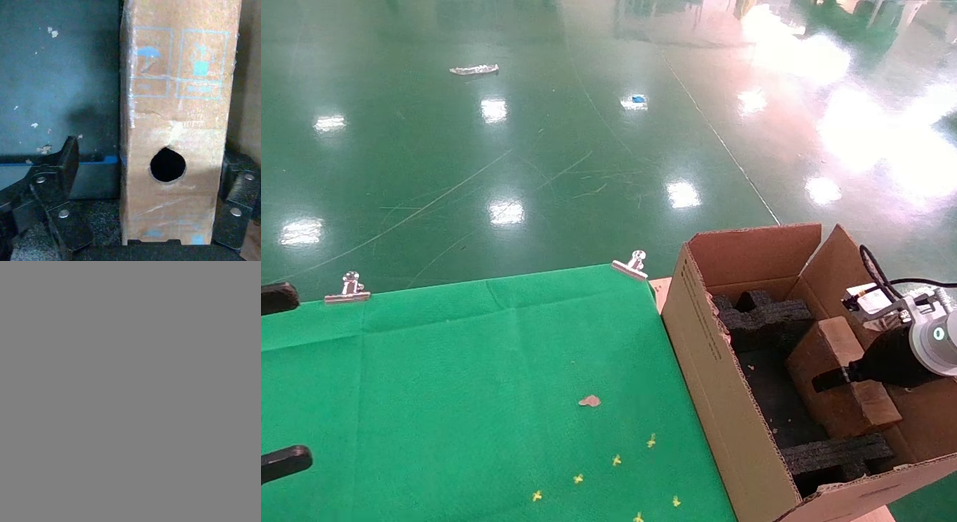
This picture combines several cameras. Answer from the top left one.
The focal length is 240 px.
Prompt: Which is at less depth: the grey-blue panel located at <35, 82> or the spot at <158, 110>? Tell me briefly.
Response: That's the spot at <158, 110>.

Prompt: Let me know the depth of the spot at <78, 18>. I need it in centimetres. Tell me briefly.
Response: Somewhere near 20.1 centimetres.

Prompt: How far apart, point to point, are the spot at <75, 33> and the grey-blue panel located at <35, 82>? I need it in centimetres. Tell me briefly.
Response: It comes to 5.5 centimetres.

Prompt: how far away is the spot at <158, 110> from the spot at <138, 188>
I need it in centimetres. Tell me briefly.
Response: Around 3.8 centimetres.

